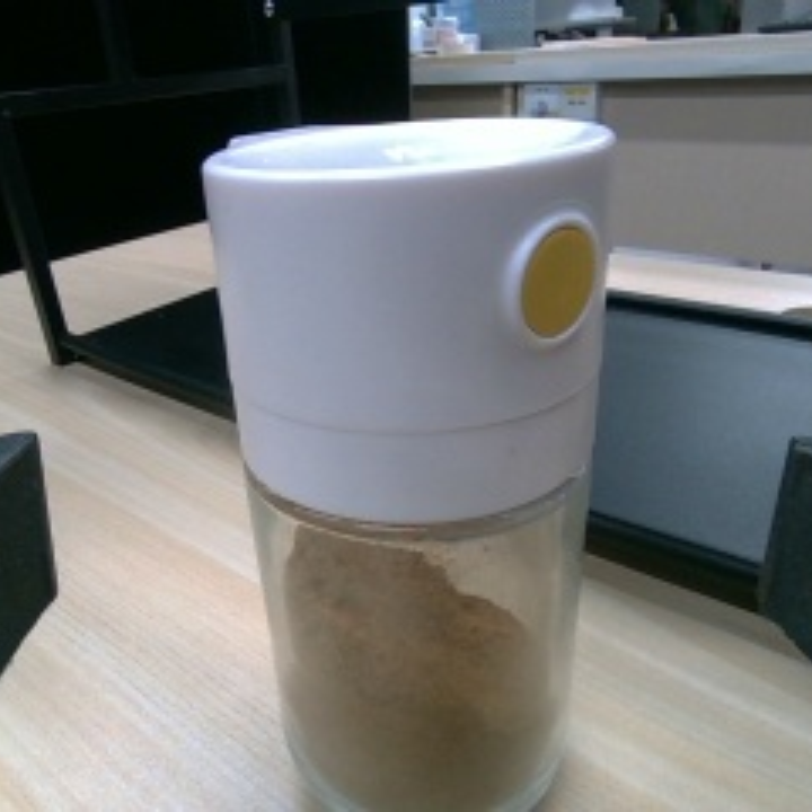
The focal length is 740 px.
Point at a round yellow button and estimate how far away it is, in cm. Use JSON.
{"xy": [556, 292], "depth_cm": 10.5}
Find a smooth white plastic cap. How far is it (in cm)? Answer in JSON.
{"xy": [411, 252], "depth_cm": 9.9}
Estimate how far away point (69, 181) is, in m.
1.35
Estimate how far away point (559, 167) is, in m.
0.10
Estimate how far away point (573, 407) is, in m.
0.12
